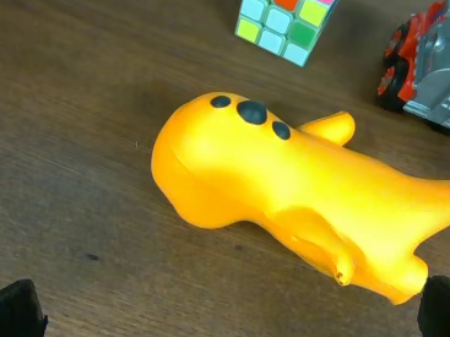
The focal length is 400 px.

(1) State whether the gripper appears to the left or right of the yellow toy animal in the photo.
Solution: left
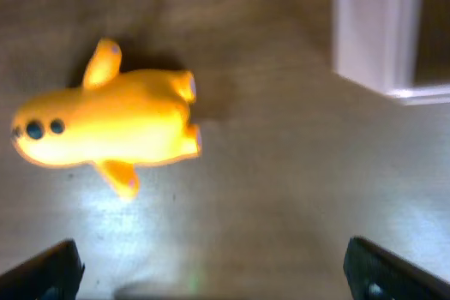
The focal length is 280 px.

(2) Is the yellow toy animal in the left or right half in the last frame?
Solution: left
